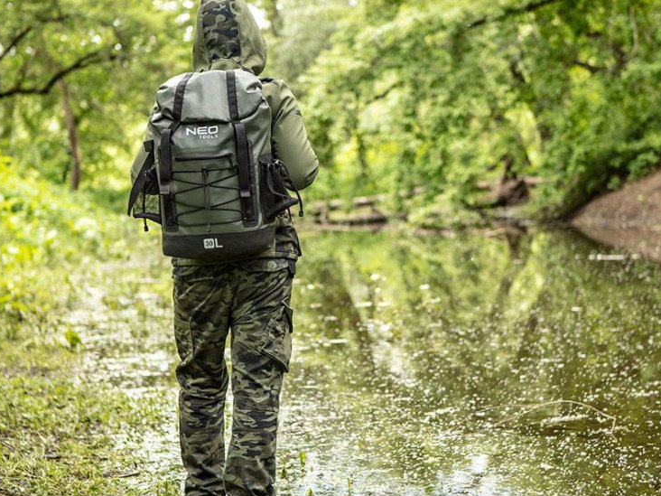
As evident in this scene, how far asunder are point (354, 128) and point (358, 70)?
80.3 inches

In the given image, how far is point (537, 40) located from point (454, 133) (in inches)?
124

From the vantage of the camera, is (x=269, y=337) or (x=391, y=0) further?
(x=391, y=0)

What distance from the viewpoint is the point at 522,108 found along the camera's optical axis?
2274 cm

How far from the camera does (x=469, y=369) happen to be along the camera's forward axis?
6.18 metres

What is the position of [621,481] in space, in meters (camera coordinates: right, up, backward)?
(1.30, -1.04, -3.82)

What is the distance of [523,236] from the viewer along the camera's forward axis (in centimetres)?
1799

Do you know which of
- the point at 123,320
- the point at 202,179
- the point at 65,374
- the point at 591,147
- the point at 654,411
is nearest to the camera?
the point at 202,179

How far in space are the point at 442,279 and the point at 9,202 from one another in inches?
216

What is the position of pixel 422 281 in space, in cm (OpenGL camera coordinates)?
(121, -44, -1138)

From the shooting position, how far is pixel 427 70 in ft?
63.7

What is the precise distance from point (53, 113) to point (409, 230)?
684 inches

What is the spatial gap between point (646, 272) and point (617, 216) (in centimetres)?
975

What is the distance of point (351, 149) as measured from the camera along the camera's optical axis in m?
29.4

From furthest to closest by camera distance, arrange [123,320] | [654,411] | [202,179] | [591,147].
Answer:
[591,147], [123,320], [654,411], [202,179]

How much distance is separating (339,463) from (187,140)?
1817mm

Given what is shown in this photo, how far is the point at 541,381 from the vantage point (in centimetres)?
573

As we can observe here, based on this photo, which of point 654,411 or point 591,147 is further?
point 591,147

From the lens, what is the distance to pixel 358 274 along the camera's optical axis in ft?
41.4

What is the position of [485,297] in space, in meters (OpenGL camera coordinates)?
(1.73, -0.56, -9.60)

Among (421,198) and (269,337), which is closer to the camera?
(269,337)

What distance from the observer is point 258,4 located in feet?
103

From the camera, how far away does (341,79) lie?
20.4 meters
